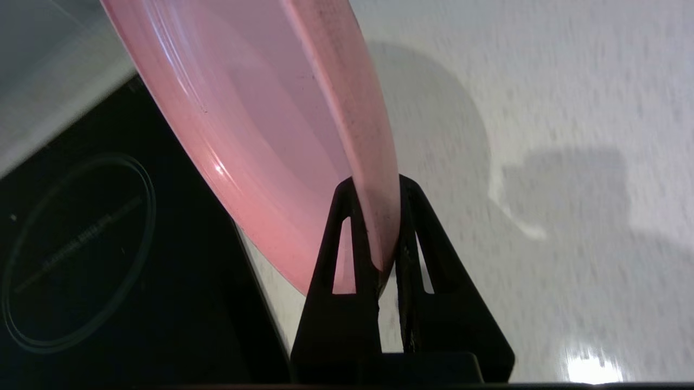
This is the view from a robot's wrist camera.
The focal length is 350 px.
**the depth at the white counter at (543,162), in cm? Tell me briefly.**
About 22.7 centimetres from the camera.

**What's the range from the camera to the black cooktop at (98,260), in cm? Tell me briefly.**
I'd say 34.9 centimetres.

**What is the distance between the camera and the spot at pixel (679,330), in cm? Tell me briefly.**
It's roughly 17.8 centimetres from the lens.

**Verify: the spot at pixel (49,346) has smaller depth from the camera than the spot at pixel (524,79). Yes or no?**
no

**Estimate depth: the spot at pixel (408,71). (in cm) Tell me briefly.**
That's 28.6 centimetres.

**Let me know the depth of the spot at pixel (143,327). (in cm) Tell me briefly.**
The camera is 29.9 centimetres from the spot at pixel (143,327).

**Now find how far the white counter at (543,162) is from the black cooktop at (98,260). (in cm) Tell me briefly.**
It comes to 40.2 centimetres.

